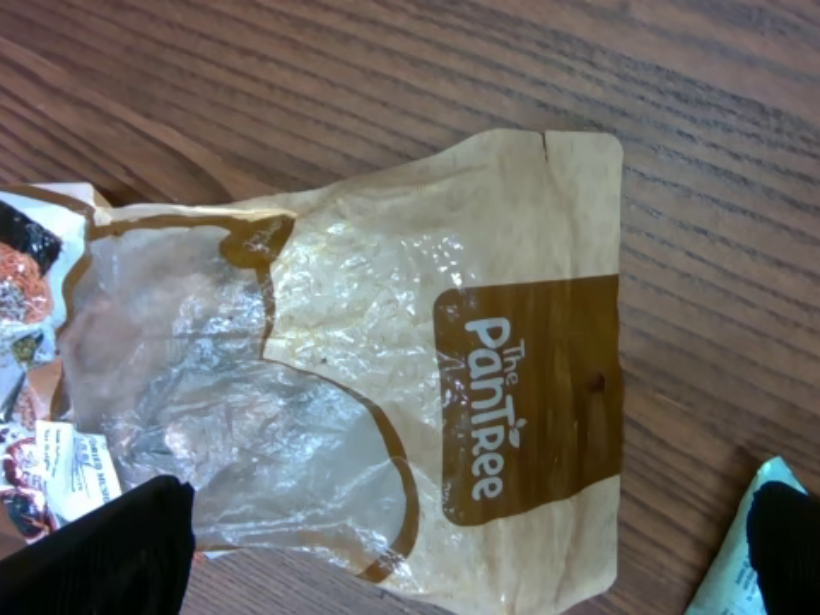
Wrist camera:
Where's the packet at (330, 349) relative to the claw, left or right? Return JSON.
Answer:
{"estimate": "left"}
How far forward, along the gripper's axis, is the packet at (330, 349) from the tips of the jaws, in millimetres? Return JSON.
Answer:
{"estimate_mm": 65}
